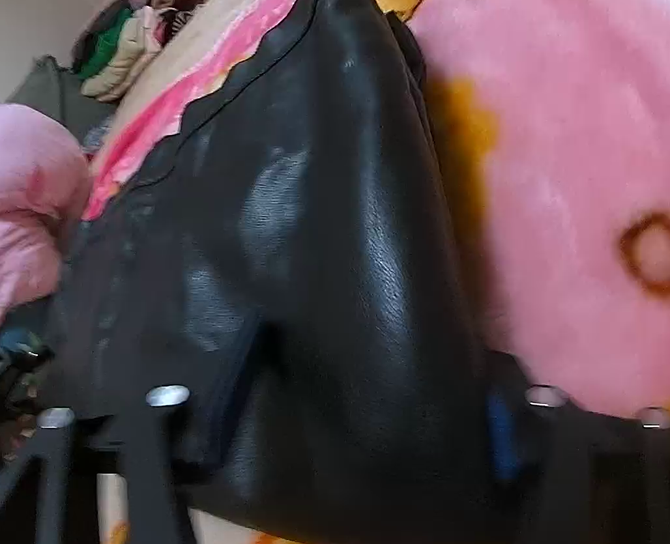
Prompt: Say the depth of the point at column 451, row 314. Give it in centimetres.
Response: Depth: 8.7 centimetres.

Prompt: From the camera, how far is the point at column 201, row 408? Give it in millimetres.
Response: Looks like 77 millimetres.

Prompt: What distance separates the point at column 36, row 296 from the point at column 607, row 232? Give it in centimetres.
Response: Somewhere around 95.6 centimetres.

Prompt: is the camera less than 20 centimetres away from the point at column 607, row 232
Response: Yes

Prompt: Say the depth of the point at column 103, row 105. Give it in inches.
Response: Estimated at 69.4 inches.

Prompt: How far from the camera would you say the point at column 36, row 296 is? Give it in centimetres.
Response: It's about 70.0 centimetres away.

